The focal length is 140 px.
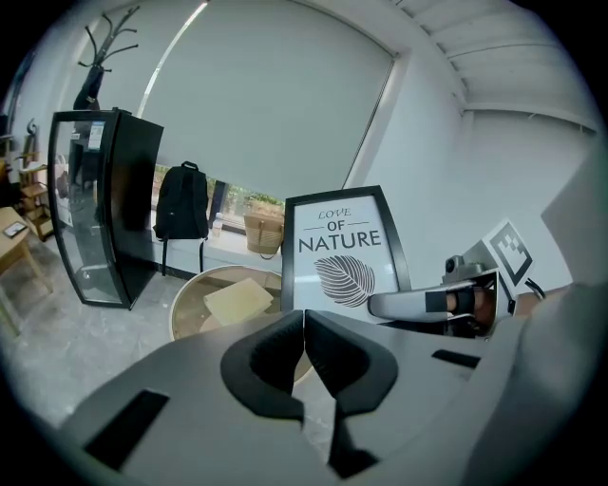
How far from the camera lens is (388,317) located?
0.126 metres

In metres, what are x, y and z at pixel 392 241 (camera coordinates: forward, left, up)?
(0.169, -0.116, -0.001)

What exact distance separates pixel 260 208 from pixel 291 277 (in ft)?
3.697

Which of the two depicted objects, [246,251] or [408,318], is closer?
[408,318]

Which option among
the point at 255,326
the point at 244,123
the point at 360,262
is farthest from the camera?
the point at 244,123

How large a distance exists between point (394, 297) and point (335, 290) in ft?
0.218

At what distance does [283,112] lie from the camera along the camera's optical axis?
0.832m

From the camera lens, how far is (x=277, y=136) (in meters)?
0.902

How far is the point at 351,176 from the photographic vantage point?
112.3 cm

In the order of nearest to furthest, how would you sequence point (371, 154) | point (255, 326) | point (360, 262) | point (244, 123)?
1. point (255, 326)
2. point (360, 262)
3. point (244, 123)
4. point (371, 154)

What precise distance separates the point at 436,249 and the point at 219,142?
188.0cm

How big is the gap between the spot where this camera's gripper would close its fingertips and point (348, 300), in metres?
0.067

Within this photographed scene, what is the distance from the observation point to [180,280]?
94.1 centimetres

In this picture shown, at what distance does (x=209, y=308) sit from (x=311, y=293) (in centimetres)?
49.5

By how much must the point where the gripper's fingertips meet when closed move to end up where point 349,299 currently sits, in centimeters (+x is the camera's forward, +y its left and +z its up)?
(4.8, -4.6, -1.6)

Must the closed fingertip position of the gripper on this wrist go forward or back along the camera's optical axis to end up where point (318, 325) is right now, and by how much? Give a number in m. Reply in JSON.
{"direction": "back", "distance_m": 0.025}

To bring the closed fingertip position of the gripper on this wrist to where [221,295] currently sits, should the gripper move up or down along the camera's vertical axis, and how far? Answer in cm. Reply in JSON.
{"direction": "down", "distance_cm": 16.0}

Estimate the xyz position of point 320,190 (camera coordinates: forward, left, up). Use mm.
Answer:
(1160, -146, 422)

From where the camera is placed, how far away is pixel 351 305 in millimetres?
154

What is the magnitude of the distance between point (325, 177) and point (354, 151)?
35.5cm

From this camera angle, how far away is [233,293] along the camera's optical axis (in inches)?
20.59

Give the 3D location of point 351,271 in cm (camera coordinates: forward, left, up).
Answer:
(17.0, -5.9, -3.8)

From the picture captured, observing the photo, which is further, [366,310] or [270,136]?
[270,136]

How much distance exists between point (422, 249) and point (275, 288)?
49.11 inches

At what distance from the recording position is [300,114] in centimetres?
86.2

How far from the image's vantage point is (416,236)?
3.769 feet

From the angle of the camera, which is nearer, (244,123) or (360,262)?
(360,262)
